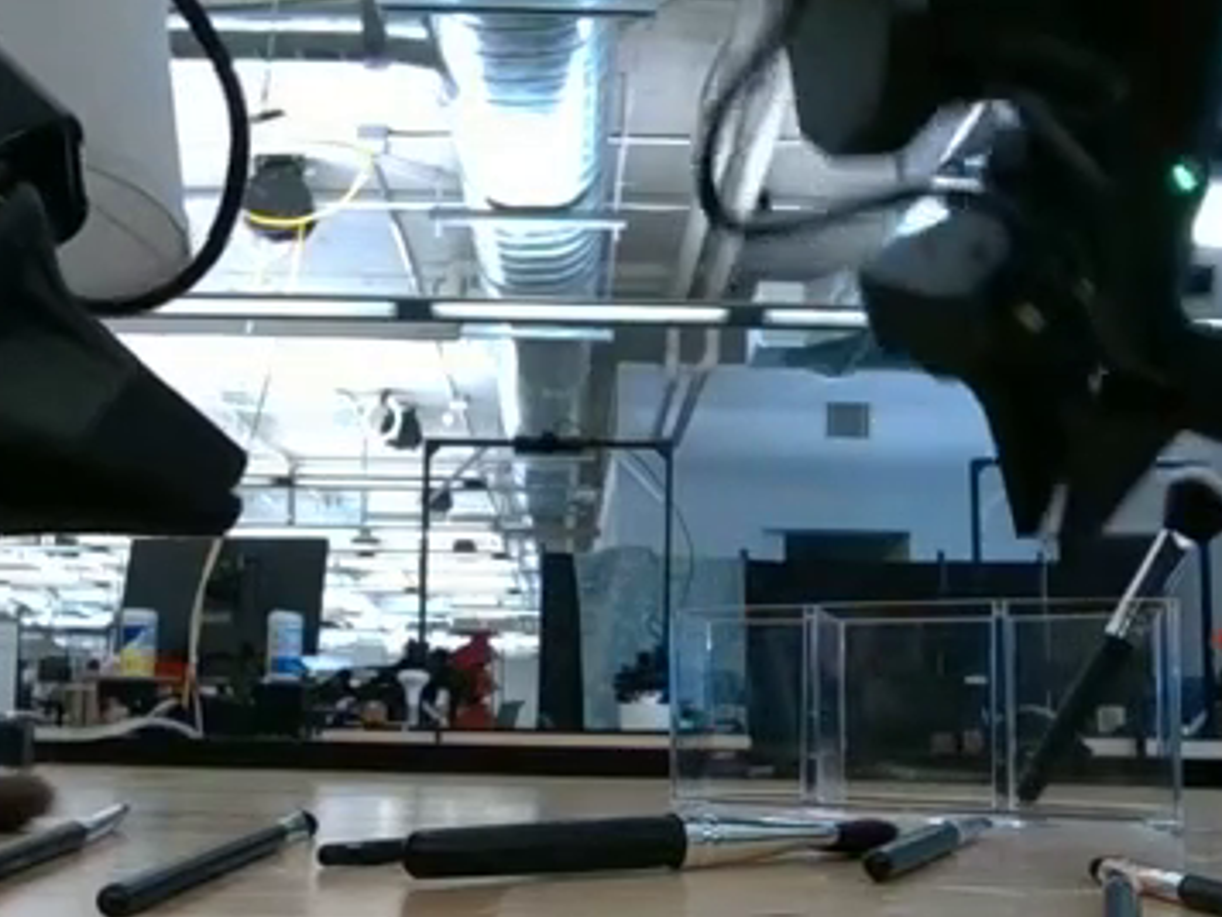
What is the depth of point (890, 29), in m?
0.29
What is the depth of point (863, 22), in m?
0.29
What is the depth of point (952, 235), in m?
0.34
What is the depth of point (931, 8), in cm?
28.8
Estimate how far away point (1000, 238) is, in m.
0.33
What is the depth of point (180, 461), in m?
0.27
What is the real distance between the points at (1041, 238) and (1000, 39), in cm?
5.3
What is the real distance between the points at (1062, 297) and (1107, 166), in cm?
4.8
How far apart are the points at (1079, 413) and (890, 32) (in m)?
0.14
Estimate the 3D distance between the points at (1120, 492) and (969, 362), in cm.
10.4
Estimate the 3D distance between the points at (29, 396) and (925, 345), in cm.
24.8
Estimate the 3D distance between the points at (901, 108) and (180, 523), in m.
0.23
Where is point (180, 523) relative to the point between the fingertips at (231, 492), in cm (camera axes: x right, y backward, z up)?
-1.5, -0.4, -0.8
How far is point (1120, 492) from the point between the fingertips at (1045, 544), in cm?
3.5
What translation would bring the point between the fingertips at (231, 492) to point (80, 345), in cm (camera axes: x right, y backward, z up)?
-2.9, 2.4, 3.3
